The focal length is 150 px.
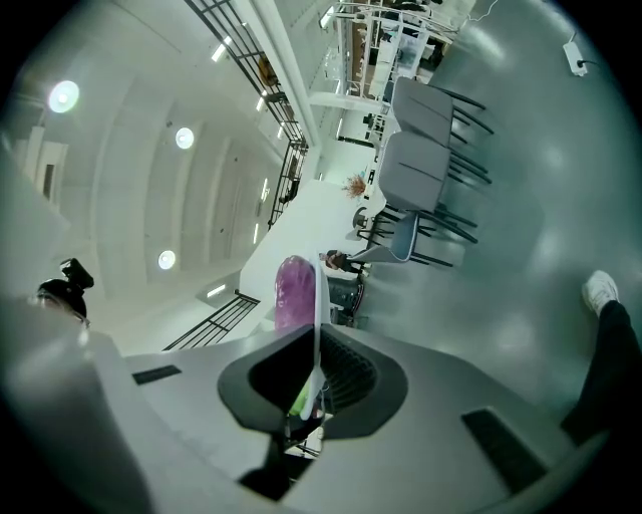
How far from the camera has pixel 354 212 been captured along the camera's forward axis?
13.449 ft

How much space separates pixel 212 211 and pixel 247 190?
2.398 meters

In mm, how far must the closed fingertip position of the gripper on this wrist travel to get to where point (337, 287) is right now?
3900

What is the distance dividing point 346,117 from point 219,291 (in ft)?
40.207

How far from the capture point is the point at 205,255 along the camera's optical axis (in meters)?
6.266

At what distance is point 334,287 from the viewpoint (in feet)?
12.756

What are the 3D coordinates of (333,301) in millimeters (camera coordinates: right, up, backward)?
(380, -1282, -3928)

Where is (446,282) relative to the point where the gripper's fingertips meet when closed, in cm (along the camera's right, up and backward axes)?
(114.0, -20.5, -99.8)

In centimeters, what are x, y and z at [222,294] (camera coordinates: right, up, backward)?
(-484.2, -205.3, -670.7)

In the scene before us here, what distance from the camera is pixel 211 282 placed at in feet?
18.477

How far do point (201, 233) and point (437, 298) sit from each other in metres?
7.942

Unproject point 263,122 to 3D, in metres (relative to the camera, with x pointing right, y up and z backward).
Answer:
(-2.862, 6.689, -6.102)

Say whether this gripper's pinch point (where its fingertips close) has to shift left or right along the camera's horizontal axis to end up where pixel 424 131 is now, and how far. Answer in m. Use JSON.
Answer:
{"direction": "right", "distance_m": 0.648}

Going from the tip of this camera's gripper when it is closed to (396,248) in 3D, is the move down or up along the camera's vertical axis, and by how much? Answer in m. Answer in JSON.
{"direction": "up", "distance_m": 0.100}

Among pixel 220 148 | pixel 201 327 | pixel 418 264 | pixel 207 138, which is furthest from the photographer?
pixel 220 148

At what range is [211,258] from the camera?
6.669 m

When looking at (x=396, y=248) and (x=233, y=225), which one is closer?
(x=396, y=248)

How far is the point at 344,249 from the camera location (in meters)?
4.326

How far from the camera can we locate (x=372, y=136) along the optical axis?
750.6cm

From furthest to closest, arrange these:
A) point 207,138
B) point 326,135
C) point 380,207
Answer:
1. point 326,135
2. point 207,138
3. point 380,207

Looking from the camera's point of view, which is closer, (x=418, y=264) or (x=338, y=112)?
(x=418, y=264)

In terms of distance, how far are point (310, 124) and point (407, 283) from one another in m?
5.419

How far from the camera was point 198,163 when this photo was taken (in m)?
4.440

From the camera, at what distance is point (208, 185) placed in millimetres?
5273

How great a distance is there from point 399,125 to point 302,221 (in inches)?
152.24

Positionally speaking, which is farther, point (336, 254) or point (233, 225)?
point (233, 225)

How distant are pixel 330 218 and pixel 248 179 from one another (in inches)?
232.17
